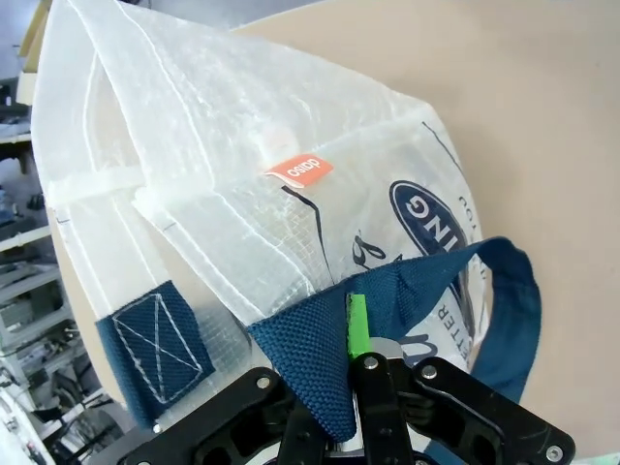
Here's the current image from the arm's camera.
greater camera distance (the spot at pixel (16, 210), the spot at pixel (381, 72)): the spot at pixel (16, 210)
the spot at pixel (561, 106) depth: 26 cm
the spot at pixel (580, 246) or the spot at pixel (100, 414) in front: the spot at pixel (580, 246)
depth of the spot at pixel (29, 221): 229 cm
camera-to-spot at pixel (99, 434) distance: 251 cm
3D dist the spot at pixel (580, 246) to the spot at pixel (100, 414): 353 cm
